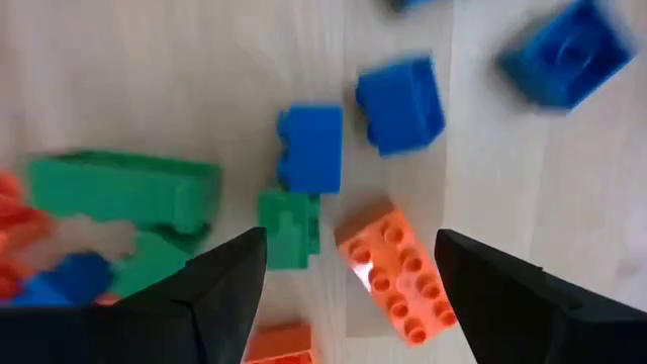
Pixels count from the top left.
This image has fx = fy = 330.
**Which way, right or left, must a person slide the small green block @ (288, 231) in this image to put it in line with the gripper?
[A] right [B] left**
[A] right

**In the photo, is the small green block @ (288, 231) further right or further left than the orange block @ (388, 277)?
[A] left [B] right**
[A] left

